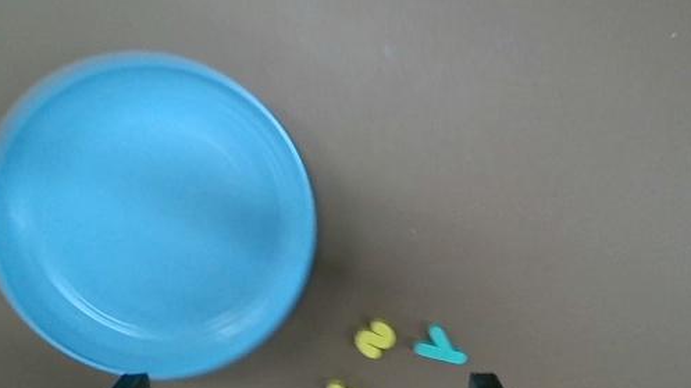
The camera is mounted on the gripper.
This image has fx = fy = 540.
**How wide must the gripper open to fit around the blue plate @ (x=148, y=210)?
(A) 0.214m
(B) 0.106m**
(A)

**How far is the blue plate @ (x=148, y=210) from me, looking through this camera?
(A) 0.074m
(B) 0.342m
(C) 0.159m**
(B)

